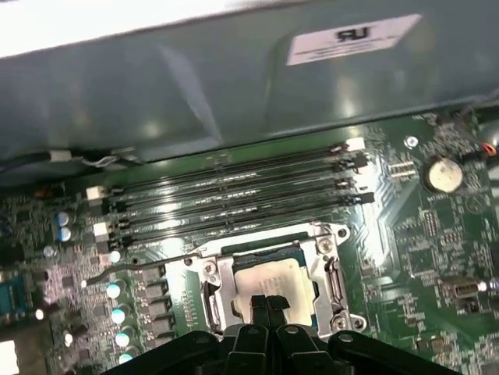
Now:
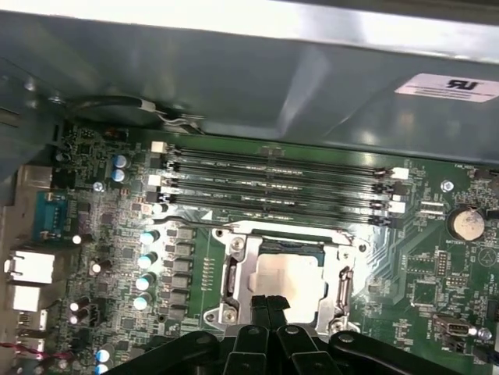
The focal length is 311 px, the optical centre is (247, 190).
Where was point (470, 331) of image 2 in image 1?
[479, 287]
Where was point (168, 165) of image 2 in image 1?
[111, 208]
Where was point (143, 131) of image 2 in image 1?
[81, 179]
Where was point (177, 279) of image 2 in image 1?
[157, 323]
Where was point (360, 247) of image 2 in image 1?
[339, 232]
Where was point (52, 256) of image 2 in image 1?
[12, 341]
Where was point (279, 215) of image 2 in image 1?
[245, 224]
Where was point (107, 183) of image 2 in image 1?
[58, 244]
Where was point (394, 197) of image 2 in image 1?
[359, 170]
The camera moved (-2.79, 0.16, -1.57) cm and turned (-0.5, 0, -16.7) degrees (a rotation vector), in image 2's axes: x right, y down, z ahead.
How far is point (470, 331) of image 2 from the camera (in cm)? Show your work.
Match in image 1: (479, 287)
Lens distortion: small
With the camera's turn undone = (479, 287) rotated by (0.5, 0, 16.7) degrees = (441, 346)
Shift in x = 441 − 470 = -29 px
Pixels from centre = 441 − 247 = 194 px
Depth = (focal length × move right − pixels from centre × move ahead) ÷ shift = (311 × (-2.79) − 194 × (-1.57)) ÷ (-29) = (-867.69 − (-304.58)) ÷ (-29) = -563.11 ÷ (-29) = 19.4 cm
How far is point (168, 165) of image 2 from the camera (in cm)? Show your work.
Match in image 1: (111, 208)
Lens distortion: small
With the camera's turn undone = (111, 208) rotated by (0.5, 0, 16.7) degrees = (112, 165)
Shift in x = 112 − 168 = -56 px
Pixels from centre = 112 − 247 = -135 px
Depth = (focal length × move right − pixels from centre × move ahead) ÷ shift = (311 × (-2.79) − (-135) × (-1.57)) ÷ (-56) = (-867.69 − 211.95) ÷ (-56) = -1079.64 ÷ (-56) = 19.3 cm
